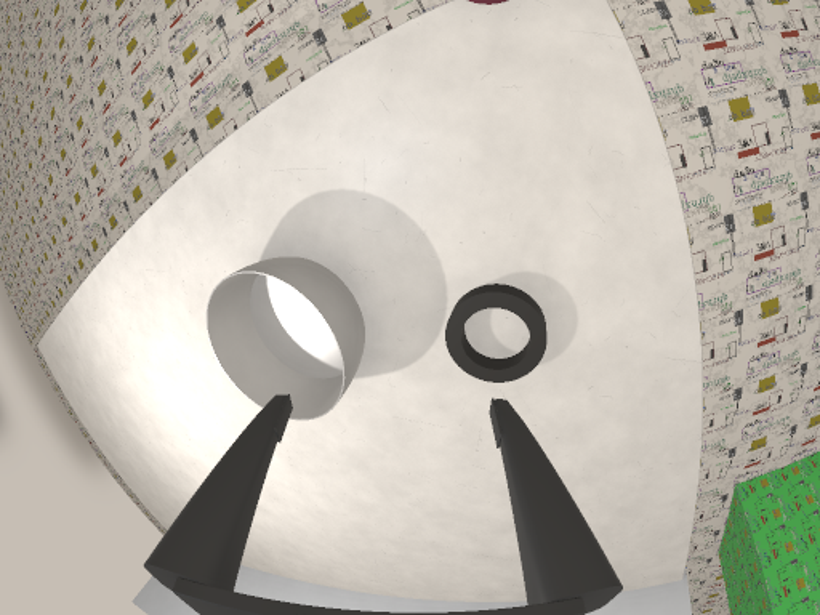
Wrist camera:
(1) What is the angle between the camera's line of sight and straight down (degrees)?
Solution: 30
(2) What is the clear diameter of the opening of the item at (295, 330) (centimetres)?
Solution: 19.8
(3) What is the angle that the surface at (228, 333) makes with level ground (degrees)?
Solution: 86
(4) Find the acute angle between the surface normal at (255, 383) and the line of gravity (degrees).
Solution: 88
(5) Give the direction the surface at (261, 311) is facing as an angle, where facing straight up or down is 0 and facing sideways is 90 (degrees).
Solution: 0
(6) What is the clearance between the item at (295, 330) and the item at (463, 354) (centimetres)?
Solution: 10.0
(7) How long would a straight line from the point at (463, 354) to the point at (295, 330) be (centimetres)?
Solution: 23.4
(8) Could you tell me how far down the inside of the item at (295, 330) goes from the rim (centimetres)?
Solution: 8.2
